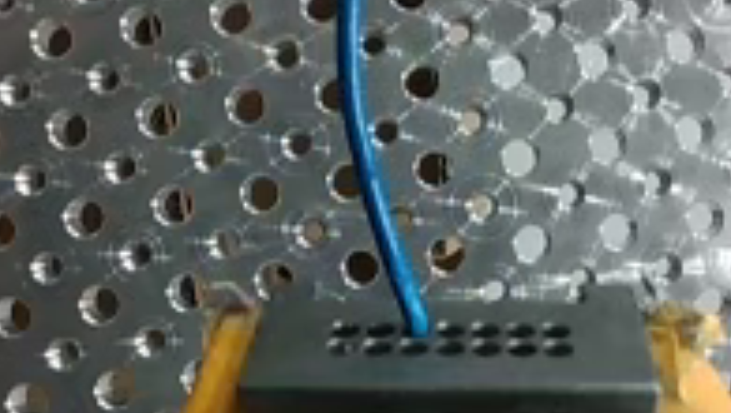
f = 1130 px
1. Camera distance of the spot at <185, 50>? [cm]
Around 27.0 centimeters.
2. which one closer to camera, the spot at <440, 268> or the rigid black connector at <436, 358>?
Should be the rigid black connector at <436, 358>.
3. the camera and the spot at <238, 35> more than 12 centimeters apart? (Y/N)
Y
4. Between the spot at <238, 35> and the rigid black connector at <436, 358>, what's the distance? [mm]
168 millimeters
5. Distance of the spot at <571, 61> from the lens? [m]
The depth is 0.267 meters.
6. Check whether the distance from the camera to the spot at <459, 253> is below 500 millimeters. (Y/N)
Y
